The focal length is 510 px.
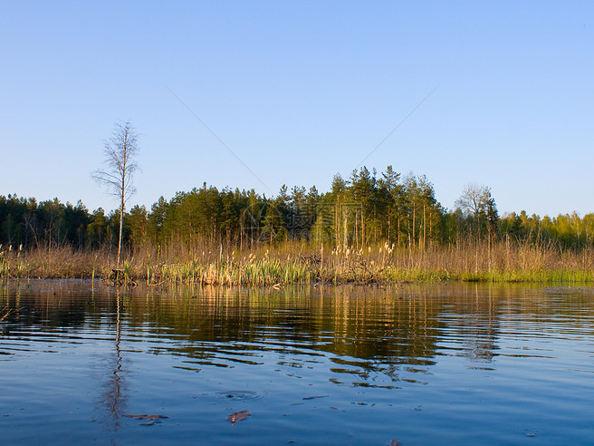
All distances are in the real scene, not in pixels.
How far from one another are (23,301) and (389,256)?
15.6 metres

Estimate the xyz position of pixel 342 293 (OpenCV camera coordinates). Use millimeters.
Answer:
(1229, 1883, 13667)

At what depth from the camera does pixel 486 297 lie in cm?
1203

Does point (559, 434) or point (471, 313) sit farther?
point (471, 313)

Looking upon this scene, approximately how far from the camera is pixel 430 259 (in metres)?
23.8

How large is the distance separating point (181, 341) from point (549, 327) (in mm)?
4577

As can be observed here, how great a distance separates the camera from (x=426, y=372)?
362 cm

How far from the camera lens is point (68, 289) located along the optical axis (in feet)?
46.3

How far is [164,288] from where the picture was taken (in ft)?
49.5

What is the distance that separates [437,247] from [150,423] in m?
27.5

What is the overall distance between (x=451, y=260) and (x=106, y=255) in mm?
15711

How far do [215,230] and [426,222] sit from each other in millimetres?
25962

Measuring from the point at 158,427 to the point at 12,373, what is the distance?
5.85 ft

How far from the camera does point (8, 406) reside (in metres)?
2.69

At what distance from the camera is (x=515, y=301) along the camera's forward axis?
10980mm

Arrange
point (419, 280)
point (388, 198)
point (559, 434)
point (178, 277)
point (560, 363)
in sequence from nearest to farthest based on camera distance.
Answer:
point (559, 434) → point (560, 363) → point (178, 277) → point (419, 280) → point (388, 198)

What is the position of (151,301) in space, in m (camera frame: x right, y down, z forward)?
(-2.90, 1.57, 10.23)

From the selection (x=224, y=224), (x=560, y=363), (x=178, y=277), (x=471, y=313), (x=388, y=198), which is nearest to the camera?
(x=560, y=363)

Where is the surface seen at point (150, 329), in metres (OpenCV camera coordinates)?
(-1.68, 1.22, 5.87)

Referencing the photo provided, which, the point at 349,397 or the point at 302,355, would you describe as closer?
the point at 349,397

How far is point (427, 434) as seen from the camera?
2279mm

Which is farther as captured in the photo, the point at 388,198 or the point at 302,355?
the point at 388,198

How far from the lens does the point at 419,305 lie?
9631 millimetres
